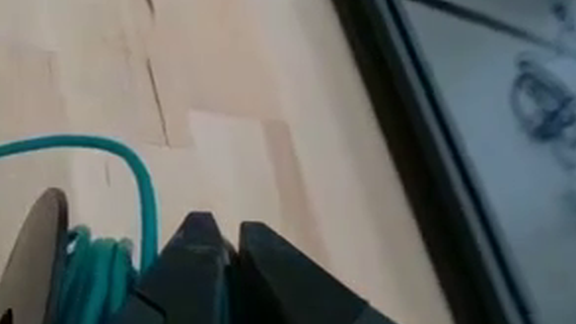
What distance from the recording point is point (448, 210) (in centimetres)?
25.1

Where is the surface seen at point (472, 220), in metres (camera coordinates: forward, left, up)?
(0.247, -0.065, -0.021)

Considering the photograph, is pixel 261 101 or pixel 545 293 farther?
pixel 545 293

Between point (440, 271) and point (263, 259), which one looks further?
point (440, 271)

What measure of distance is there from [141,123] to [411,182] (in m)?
0.117

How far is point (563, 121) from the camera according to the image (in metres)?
2.395

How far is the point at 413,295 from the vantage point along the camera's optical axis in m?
0.225

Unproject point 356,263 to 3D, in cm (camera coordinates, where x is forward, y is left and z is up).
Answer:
(21.3, -2.0, -3.2)

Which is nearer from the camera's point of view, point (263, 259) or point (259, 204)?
point (263, 259)

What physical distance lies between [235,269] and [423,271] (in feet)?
0.500

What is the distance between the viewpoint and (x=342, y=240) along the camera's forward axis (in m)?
0.214

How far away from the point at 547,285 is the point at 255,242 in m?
1.884

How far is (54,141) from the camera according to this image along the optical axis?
15.5cm

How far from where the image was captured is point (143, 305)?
0.232 feet

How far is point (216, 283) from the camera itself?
79 mm

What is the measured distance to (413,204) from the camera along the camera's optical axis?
248 mm

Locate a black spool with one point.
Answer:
(28, 295)

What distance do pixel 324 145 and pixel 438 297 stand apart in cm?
6.5
